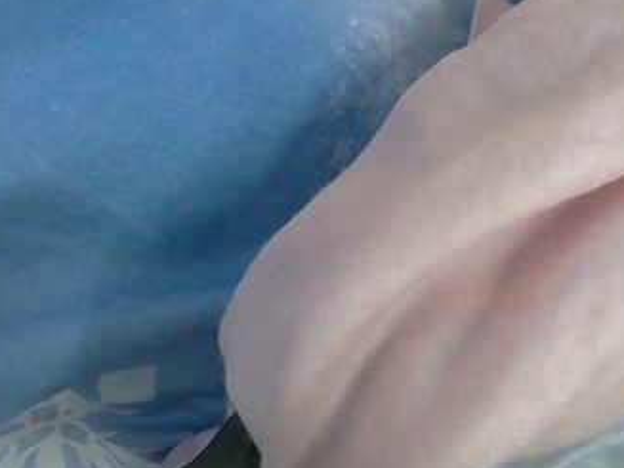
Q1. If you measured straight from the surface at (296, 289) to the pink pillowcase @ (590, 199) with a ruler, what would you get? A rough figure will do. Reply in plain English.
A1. The direct distance between the surface at (296, 289) and the pink pillowcase @ (590, 199) works out to 0.04 m.

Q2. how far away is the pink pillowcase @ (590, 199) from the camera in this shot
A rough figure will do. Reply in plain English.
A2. The pink pillowcase @ (590, 199) has a depth from the camera of 0.11 m.

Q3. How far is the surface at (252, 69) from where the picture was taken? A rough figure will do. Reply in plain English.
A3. The camera is separated from the surface at (252, 69) by 0.16 m.

